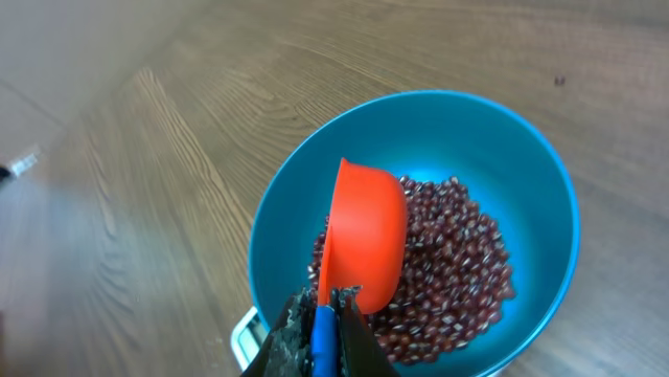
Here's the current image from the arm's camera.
the point at column 120, row 104 depth (from camera) = 70.6 centimeters
estimated depth of the point at column 165, row 84 = 66.1 centimeters
the point at column 157, row 70 distance to camera = 72.0 centimeters
the point at column 191, row 98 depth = 57.5 centimeters
the point at column 458, row 297 camera depth = 18.7 centimeters
distant one of the point at column 76, row 235, the point at column 598, row 79 = the point at column 76, row 235
